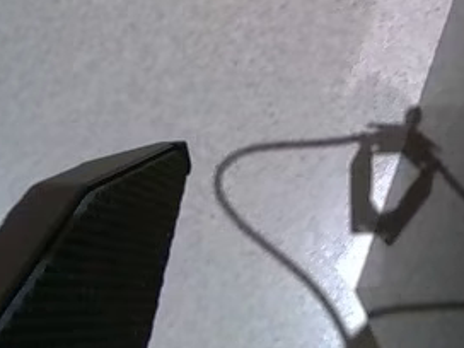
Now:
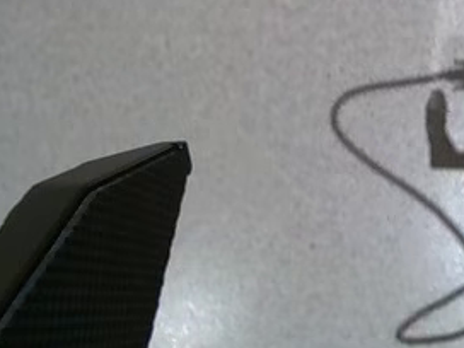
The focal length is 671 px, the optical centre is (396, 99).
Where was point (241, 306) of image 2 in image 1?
hidden
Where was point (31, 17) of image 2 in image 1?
out of view
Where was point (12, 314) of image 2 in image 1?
on the gripper
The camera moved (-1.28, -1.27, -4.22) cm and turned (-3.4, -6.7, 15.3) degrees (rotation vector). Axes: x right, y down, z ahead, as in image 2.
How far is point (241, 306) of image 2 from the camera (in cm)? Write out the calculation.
Same point in image 1: hidden, so can't triangulate
Depth ≈ 58.0 cm
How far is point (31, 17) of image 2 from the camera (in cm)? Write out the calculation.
Same point in image 1: out of view, so can't triangulate
Depth ≈ 64.0 cm
